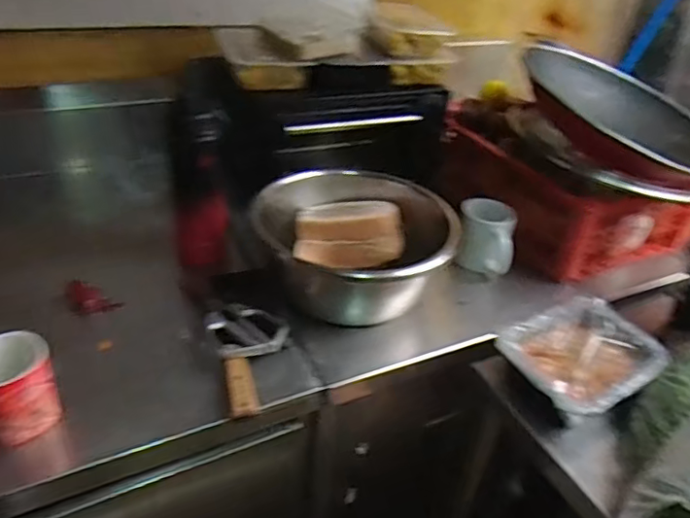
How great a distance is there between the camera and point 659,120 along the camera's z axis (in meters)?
0.99

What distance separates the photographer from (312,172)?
0.83 m

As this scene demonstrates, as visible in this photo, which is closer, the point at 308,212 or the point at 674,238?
the point at 308,212

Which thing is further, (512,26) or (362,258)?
(512,26)

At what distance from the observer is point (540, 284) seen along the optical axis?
91.6cm

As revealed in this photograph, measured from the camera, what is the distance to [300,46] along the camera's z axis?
2.870 feet

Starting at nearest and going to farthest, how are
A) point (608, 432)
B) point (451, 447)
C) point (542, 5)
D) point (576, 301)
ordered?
point (608, 432) < point (576, 301) < point (451, 447) < point (542, 5)

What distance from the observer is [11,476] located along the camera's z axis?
24.04 inches

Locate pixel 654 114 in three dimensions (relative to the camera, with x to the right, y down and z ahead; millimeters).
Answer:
(552, -258, 998)

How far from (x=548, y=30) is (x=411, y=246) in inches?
24.08

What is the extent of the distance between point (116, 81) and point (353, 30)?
44.8 cm

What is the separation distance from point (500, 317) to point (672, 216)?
0.39 m

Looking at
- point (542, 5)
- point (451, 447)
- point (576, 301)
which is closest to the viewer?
point (576, 301)

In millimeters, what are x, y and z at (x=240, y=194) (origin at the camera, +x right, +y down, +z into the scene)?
(-177, -109, 967)

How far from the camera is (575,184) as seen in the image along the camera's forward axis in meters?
0.82

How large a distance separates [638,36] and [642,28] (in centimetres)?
2.7

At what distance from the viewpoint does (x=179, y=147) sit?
77.6 centimetres

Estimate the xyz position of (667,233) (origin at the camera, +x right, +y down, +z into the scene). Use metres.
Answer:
(0.568, -0.045, 0.993)

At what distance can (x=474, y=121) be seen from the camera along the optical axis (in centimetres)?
98.6

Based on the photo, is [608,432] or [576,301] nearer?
[608,432]

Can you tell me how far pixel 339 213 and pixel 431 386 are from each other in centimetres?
30.3

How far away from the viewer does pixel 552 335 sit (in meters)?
0.77

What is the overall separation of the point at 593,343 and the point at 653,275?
1.127 feet
